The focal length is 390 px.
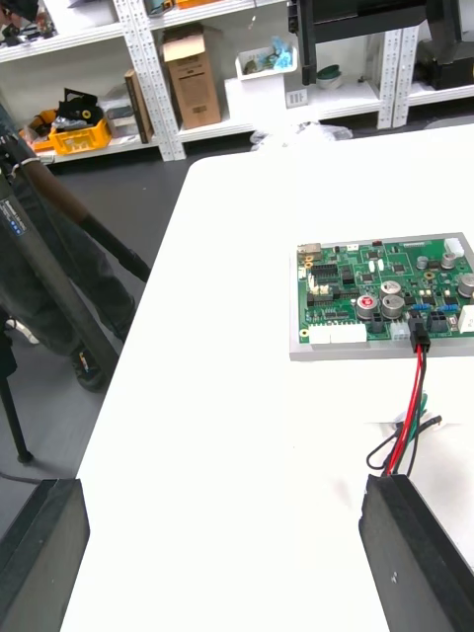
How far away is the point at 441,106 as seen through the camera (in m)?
2.219

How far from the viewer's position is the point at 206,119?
2.270m

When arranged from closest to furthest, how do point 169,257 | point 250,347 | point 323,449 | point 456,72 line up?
point 323,449 < point 250,347 < point 169,257 < point 456,72

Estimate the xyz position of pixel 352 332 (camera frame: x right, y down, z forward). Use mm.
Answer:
(112, 17, 366)

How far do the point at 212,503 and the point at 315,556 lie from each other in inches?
4.78

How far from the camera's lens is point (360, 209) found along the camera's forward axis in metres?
0.763

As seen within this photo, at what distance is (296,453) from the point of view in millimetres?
459

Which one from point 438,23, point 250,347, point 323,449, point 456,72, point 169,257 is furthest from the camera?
point 456,72

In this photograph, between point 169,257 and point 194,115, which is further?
point 194,115

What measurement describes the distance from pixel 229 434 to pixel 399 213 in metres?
0.525

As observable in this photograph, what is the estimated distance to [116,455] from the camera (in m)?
0.498

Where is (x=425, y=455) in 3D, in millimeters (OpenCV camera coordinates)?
(209, 154, 419)

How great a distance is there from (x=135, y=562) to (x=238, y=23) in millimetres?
2577

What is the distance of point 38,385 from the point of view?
4.898ft

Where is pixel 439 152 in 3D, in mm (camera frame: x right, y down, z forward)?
(463, -365, 862)

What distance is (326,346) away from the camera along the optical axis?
366mm

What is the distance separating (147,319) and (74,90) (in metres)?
2.374

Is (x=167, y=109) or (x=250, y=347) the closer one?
(x=250, y=347)

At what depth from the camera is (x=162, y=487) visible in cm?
45.9

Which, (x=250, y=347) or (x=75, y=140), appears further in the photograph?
(x=75, y=140)

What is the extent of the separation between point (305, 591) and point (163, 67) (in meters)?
2.445

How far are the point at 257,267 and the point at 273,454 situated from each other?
13.74 inches

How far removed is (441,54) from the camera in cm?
29.6
